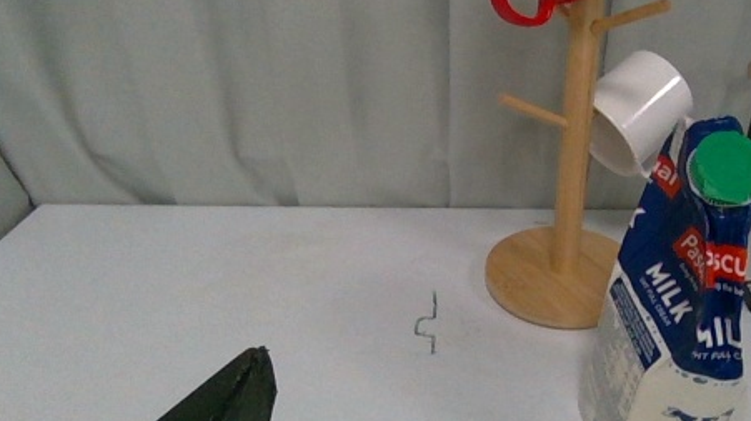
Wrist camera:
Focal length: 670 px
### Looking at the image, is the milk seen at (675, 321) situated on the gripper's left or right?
right

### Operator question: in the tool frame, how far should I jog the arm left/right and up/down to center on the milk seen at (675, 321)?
right: 90 mm; down: 137 mm

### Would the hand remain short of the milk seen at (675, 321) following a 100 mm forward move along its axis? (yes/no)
yes

